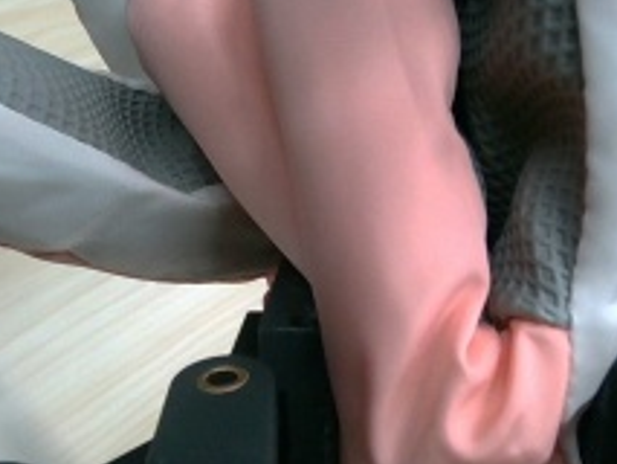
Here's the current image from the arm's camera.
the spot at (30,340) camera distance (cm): 34
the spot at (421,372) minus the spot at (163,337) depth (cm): -30
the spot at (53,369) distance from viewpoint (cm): 33
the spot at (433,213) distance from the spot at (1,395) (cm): 31
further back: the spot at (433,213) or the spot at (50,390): spot at (50,390)
